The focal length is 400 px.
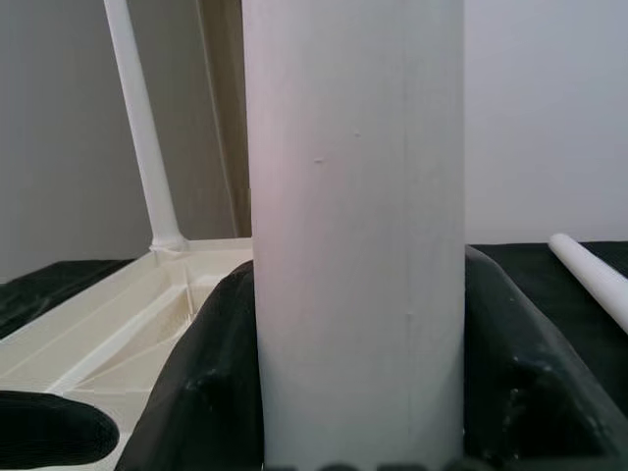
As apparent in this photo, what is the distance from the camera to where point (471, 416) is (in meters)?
0.062

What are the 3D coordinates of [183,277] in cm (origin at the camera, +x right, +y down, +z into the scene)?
(-14.9, 4.9, 44.6)

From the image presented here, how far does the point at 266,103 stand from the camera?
6.2 cm

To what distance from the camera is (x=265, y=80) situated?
0.202 ft

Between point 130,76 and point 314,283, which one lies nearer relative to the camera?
point 314,283

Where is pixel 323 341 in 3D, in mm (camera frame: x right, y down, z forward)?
(1, 16, 59)

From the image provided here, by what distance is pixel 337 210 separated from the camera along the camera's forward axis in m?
0.057

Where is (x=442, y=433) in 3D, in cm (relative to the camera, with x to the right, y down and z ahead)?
(2.0, 3.2, 6.2)

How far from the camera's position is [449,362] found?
62 mm

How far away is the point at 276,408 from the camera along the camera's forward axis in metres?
0.065

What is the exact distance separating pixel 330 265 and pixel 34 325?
38.0cm

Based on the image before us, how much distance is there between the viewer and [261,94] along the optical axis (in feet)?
0.205

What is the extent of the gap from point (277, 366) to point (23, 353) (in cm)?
33.7

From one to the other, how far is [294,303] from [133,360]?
0.302 metres

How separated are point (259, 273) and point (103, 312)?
14.90 inches

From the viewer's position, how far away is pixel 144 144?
51.3 centimetres

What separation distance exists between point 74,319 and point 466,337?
15.55 inches

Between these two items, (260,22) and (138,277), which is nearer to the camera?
(260,22)

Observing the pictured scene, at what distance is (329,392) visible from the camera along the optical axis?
0.060 meters

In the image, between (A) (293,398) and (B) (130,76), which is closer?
(A) (293,398)
